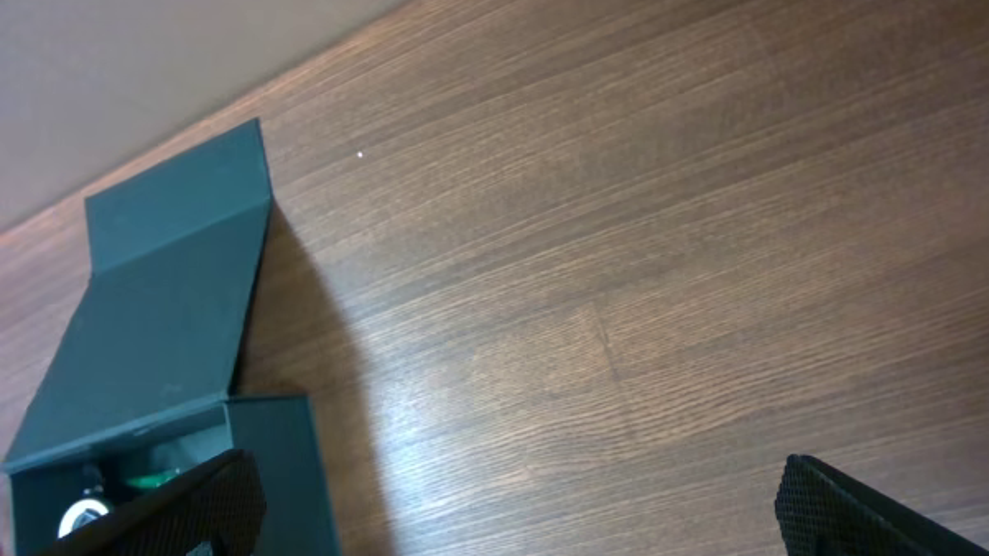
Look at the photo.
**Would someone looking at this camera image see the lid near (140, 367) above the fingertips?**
yes

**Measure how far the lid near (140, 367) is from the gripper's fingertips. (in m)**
0.395

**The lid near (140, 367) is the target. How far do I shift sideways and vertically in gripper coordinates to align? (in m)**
left by 0.275, then down by 0.142

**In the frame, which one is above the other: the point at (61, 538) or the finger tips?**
the finger tips

